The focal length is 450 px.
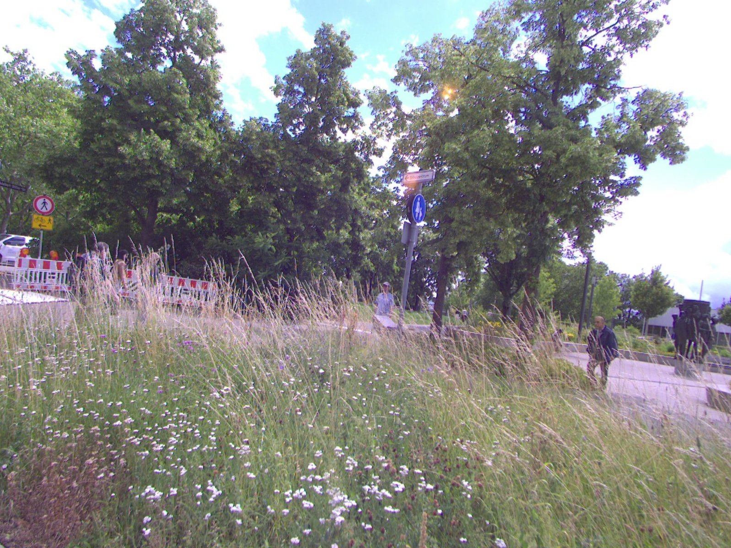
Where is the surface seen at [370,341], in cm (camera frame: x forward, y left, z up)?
(559, -5, -81)

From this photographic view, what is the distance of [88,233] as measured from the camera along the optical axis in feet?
62.3

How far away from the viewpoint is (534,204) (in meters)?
11.7

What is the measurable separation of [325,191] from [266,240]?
446cm

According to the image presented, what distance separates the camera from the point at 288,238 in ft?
62.1

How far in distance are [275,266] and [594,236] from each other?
33.8 feet

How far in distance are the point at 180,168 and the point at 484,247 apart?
10919 mm

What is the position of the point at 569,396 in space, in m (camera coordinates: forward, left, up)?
(4.54, -2.02, -1.17)

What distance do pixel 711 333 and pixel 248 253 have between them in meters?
20.6

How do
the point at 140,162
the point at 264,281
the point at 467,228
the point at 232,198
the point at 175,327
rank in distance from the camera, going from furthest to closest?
1. the point at 232,198
2. the point at 264,281
3. the point at 140,162
4. the point at 467,228
5. the point at 175,327

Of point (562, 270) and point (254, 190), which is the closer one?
point (254, 190)

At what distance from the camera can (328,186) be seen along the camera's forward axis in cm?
1863

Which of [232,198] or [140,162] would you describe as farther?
[232,198]

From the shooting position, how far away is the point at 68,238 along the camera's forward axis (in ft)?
58.5

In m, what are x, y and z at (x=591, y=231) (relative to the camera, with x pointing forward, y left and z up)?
(13.05, -6.38, 1.16)

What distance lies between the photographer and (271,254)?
1674cm

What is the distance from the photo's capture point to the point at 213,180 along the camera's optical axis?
704 inches

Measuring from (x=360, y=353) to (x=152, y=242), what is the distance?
53.2 feet

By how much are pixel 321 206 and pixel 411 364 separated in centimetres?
1682

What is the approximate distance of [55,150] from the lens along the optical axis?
50.8 ft

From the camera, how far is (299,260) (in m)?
17.7

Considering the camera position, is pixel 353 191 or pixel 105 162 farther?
pixel 353 191

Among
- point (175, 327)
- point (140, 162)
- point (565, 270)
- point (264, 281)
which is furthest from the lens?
point (565, 270)
